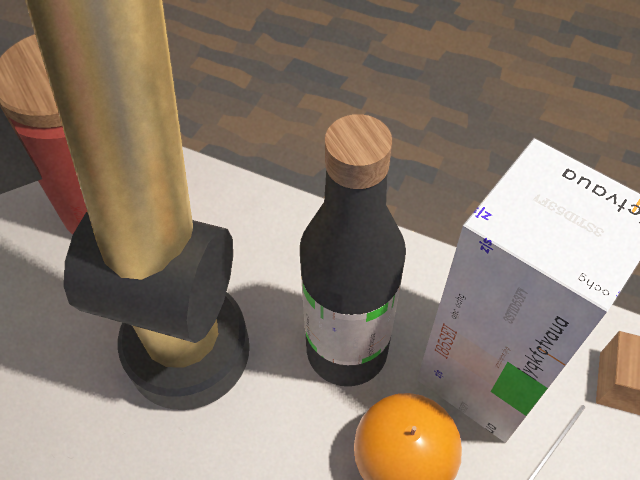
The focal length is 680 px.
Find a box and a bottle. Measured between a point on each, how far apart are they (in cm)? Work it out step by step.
Box: at (529, 285), depth ≈ 31.5 cm
Bottle: at (352, 257), depth ≈ 34.9 cm
Difference in the image plane ≈ 8.1 cm
Depth difference = 34.9 − 31.5 = 3.4 cm
Distance = √(difference in the image plane² + depth difference²) = √(8.1² + 3.4²) = 8.8 cm
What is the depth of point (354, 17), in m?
1.924
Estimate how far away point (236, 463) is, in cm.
45.4
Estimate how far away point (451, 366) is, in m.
0.430
